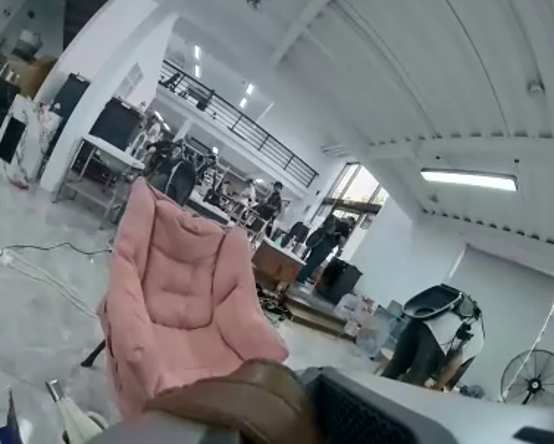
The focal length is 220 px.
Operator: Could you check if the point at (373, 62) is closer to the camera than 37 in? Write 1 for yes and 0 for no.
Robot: 0
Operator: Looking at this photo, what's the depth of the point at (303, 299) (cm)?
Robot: approximately 326.4 cm
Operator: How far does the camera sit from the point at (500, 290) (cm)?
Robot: approximately 217.2 cm
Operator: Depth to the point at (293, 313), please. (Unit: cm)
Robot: approximately 276.3 cm
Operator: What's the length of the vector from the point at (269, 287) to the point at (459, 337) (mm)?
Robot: approximately 2337 mm
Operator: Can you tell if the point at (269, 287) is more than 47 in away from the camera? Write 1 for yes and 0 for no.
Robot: 1
